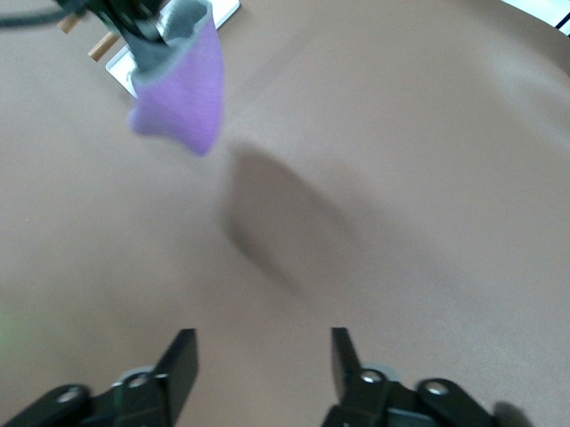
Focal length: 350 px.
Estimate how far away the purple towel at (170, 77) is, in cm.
33.5
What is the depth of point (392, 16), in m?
0.517
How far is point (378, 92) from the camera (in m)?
0.494
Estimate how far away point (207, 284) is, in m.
0.477
